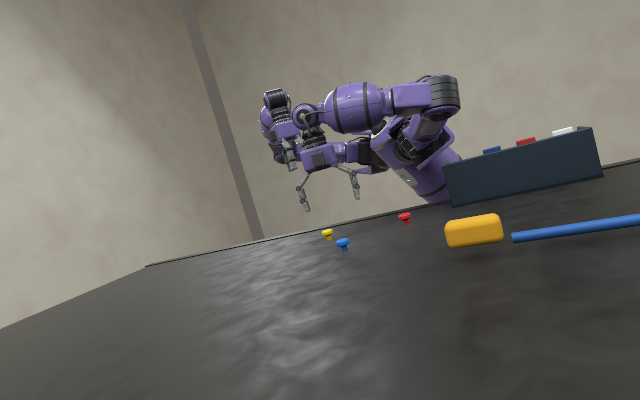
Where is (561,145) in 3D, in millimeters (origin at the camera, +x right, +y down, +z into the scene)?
(571, -129, 870)

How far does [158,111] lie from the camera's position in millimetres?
4633

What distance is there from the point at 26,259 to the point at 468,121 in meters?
4.655

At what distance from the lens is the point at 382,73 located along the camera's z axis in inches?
185.59

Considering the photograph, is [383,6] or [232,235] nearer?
[383,6]

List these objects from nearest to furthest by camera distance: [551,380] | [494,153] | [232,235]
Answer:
[551,380] → [494,153] → [232,235]

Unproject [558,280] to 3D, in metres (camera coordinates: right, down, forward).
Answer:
(0.274, 0.093, 0.423)

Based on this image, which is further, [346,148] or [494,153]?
[346,148]

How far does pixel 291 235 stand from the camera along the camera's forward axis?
4.408 feet

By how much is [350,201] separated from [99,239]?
10.124 ft

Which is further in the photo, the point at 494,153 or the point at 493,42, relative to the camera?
the point at 493,42

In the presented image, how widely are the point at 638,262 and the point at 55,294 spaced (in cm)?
390.6

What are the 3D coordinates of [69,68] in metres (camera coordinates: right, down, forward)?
(-2.550, -1.339, 3.745)

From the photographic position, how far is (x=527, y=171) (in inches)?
35.79

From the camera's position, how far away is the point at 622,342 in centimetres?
29.2

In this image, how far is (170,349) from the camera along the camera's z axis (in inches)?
22.28

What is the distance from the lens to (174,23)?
17.209 feet

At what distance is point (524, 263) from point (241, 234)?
5.223 m

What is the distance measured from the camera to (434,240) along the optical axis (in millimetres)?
737

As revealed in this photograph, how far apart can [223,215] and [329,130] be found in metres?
1.928

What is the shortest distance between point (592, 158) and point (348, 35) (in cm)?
445.8

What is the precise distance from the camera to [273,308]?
2.017 ft

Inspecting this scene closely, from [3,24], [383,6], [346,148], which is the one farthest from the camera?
[383,6]
